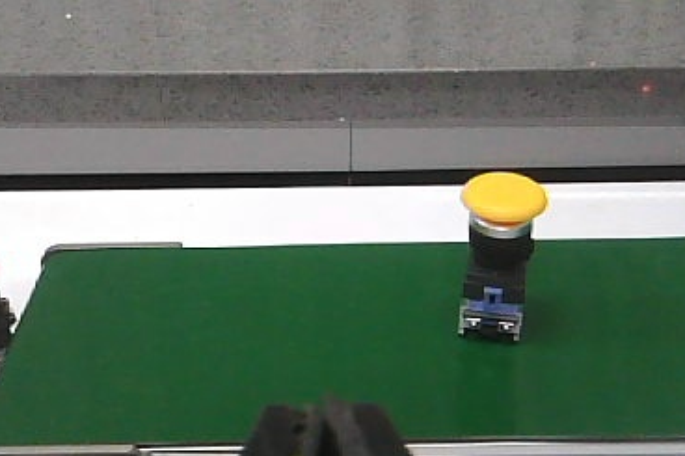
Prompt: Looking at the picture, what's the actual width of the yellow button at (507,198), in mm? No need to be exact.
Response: Roughly 37 millimeters.

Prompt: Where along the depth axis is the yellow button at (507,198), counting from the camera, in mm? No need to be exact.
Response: Close to 407 millimeters.

